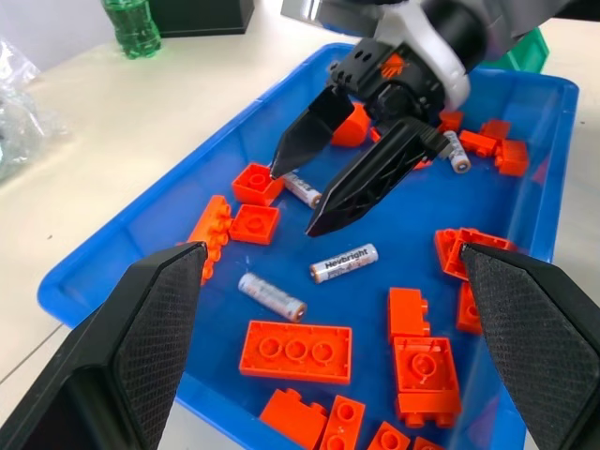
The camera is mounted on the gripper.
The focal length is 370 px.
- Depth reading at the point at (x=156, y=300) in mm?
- 70 mm.
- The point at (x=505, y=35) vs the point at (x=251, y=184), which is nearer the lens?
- The point at (x=505, y=35).
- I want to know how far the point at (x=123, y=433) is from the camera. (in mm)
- 61 mm.
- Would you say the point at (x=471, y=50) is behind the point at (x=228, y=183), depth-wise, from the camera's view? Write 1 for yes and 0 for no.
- 0
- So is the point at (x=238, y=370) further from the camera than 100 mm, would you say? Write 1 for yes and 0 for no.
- 1
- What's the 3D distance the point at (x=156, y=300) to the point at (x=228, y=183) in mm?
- 225 mm.
